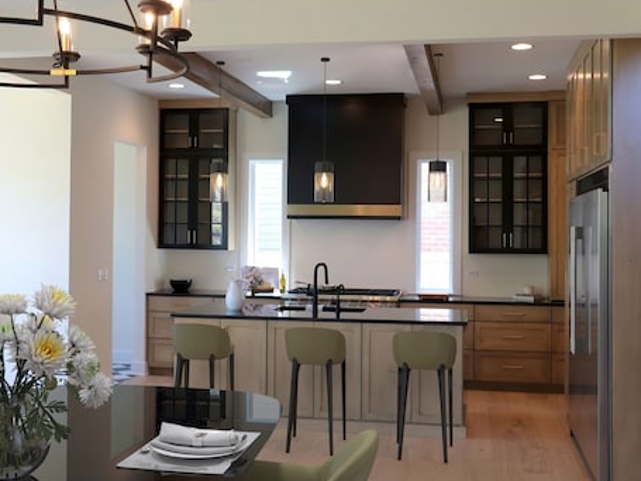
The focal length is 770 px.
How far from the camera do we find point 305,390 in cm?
567

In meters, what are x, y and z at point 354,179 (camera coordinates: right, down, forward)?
(0.33, -0.60, 7.65)

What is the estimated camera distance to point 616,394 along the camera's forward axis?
429cm

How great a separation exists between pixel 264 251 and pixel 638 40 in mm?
4820

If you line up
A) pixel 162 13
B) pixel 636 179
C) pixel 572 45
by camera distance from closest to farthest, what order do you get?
pixel 162 13 → pixel 636 179 → pixel 572 45

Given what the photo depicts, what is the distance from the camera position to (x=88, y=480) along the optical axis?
206 cm

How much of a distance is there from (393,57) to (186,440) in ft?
13.8

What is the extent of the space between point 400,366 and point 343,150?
3.10 meters

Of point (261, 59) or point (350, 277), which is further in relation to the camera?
point (350, 277)

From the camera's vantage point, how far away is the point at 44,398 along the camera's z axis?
6.45ft

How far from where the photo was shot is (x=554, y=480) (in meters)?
4.68

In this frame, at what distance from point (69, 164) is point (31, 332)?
443 cm

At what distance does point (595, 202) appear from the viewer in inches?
177

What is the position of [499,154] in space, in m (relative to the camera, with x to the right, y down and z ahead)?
(1.75, -0.84, 7.57)

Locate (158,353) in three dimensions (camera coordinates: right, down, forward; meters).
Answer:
(-1.64, 1.14, 7.79)

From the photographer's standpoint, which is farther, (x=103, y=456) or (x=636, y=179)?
(x=636, y=179)

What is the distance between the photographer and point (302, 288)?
25.9 ft

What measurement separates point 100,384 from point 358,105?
5.91 meters

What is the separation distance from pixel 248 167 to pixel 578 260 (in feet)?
13.6

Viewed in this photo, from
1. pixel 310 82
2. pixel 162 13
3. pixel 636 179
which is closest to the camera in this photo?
pixel 162 13

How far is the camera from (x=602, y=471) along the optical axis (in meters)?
4.35

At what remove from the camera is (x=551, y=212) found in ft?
24.3

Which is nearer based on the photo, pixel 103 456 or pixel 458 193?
pixel 103 456
